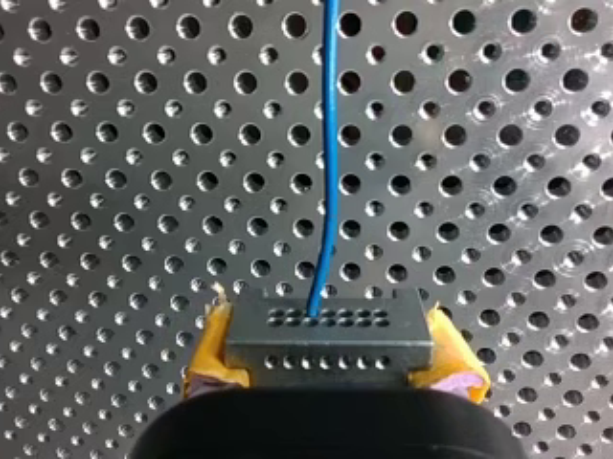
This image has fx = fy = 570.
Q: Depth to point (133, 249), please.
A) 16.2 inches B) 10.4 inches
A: B)
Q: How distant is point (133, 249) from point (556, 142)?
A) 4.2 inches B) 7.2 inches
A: B)
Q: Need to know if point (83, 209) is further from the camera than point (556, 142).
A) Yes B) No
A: A)
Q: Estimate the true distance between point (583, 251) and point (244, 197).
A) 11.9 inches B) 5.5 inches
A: B)
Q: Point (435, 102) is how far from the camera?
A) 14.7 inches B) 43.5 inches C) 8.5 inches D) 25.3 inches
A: C)
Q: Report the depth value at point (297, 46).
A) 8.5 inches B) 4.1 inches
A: A)
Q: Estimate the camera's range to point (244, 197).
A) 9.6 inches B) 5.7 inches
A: A)
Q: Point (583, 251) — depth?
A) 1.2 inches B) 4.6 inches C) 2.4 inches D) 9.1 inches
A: D)
